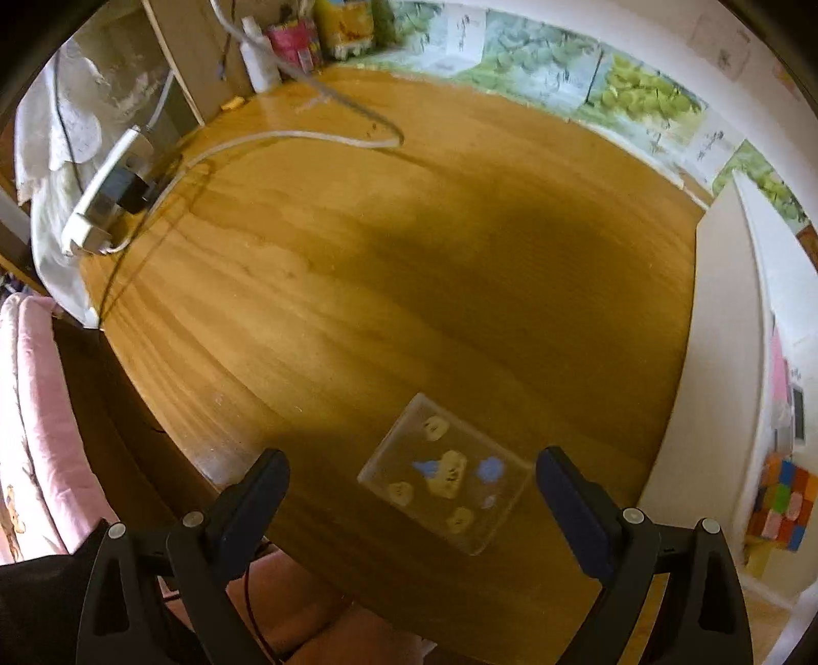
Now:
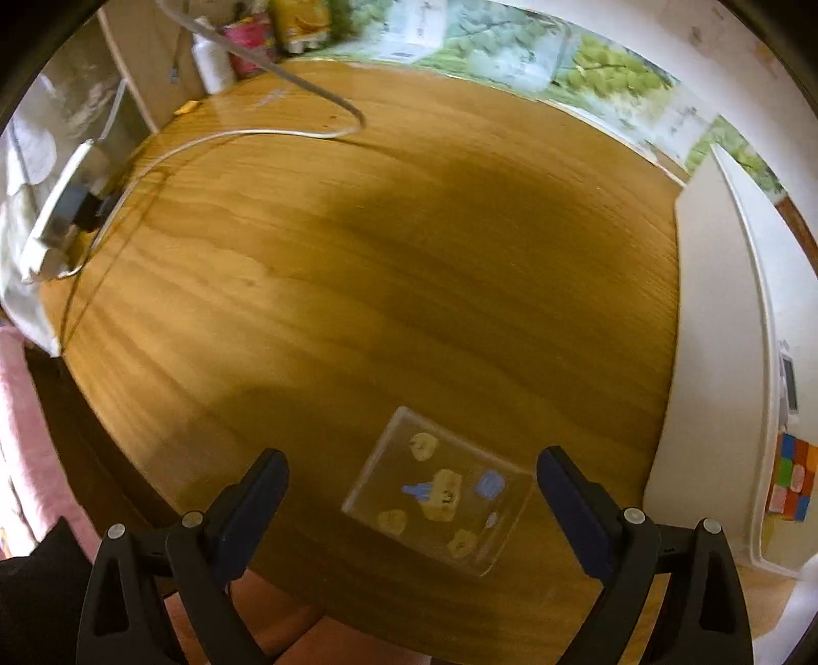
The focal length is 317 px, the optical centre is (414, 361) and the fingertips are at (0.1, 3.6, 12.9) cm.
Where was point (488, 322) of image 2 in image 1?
[504, 326]
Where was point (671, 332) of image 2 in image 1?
[679, 350]
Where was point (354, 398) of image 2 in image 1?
[377, 383]
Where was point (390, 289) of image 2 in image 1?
[417, 290]
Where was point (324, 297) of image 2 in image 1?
[357, 293]
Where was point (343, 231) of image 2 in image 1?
[378, 235]
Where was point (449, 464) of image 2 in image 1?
[457, 446]
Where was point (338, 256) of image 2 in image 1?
[372, 257]
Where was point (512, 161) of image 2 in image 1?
[540, 178]
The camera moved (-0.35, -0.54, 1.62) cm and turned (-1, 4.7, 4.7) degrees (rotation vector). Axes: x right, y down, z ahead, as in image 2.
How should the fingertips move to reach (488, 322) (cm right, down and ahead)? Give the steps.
Match in image 1: (504, 326)
Lens distortion: too large to triangulate
Depth ≈ 15.2 cm
Right of the camera ≈ 3.7 cm
Down from the camera ≈ -1.9 cm
From the fingertips = (right, down, depth) - fingertips = (3.7, -1.9, 15.2) - (0.1, 3.6, 12.9) = (3.6, -5.5, 2.3) cm
Would the fingertips close on that exact spot? no
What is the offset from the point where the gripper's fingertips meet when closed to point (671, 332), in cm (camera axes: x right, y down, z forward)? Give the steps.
Match in image 1: (679, 350)
Lens distortion: too large to triangulate
Depth ≈ 15.8 cm
Right of the camera ≈ 17.1 cm
Down from the camera ≈ -1.9 cm
From the fingertips = (right, down, depth) - fingertips = (17.1, -1.9, 15.8) - (0.1, 3.6, 12.9) = (17.0, -5.5, 2.9) cm
Would the fingertips close on that exact spot? no
